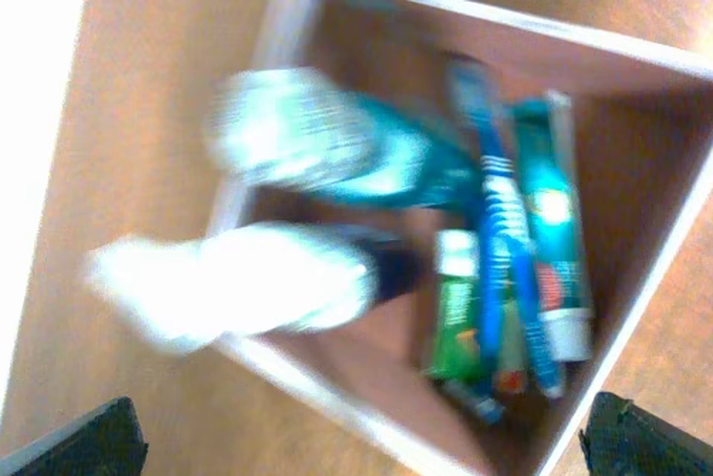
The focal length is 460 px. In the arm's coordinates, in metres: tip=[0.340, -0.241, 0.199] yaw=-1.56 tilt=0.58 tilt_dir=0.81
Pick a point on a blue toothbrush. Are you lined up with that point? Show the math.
Blue toothbrush: at (503, 236)
Going straight down, the gripper lands at: (499, 303)
Gap right in the picture ≈ 0.000 m
Gap up in the picture ≈ 0.036 m
Picture right, in the arm's axes = (cos(yaw), sin(yaw)) = (cos(-1.56), sin(-1.56)) = (0.011, -1.000)
Picture up, in the arm's axes = (-sin(yaw), cos(yaw)) = (1.000, 0.011)
Move = gap right × picture right + gap up × picture up = 0.000 × (0.011, -1.000) + 0.036 × (1.000, 0.011) = (0.036, 0.000) m
Target = tip + move = (0.340, -0.241) + (0.036, 0.000) = (0.376, -0.241) m
Distance to move = √(0.036² + 0.000²) = 0.036 m
Lined up (within 0.02 m)? 0.036 ≥ 0.02, so no
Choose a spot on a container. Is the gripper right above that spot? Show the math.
Container: at (661, 107)
Going straight down, the gripper lands at: (499, 303)
Gap right in the picture ≈ 0.072 m
Gap up in the picture ≈ 0.101 m
Picture right, in the arm's axes = (cos(yaw), sin(yaw)) = (cos(-1.56), sin(-1.56)) = (0.011, -1.000)
Picture up, in the arm's axes = (-sin(yaw), cos(yaw)) = (1.000, 0.011)
Move = gap right × picture right + gap up × picture up = 0.072 × (0.011, -1.000) + 0.101 × (1.000, 0.011) = (0.102, -0.071) m
Target = tip + move = (0.340, -0.241) + (0.102, -0.071) = (0.442, -0.312) m
Distance to move = √(0.102² + (-0.071)²) = 0.124 m
Lined up (within 0.02 m)? 0.124 ≥ 0.02, so no
